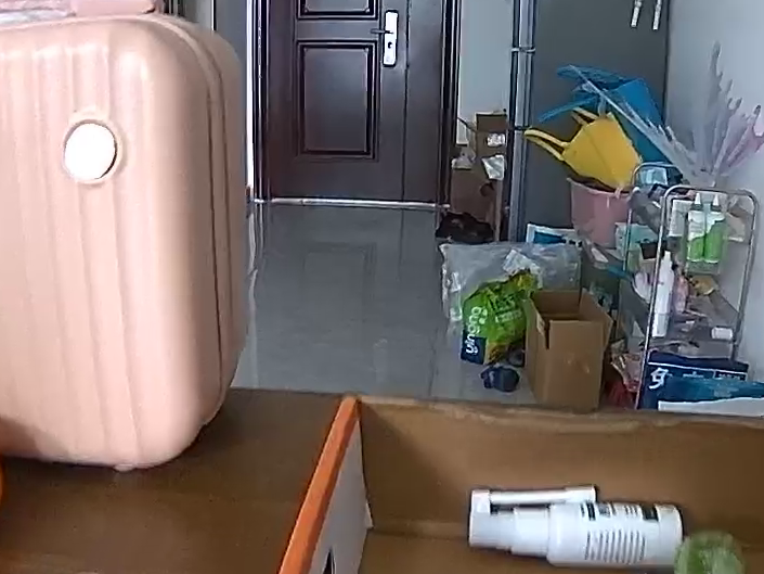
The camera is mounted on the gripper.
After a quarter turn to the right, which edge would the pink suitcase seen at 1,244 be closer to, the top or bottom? top
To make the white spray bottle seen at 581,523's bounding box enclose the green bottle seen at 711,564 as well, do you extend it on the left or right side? right
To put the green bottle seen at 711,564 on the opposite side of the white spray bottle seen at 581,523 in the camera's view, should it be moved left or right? left
